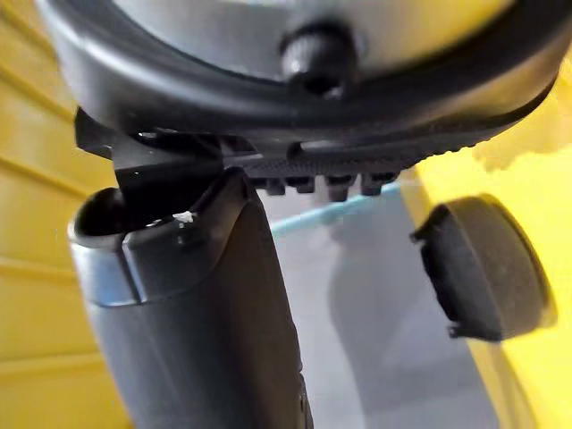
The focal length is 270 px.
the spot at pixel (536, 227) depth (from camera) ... 18.0 cm
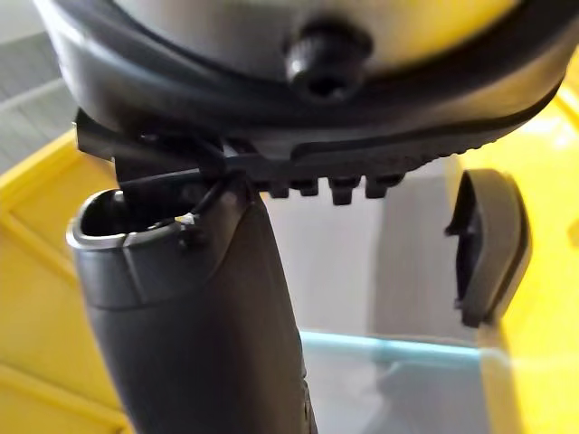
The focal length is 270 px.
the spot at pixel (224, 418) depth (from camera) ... 7.1 cm
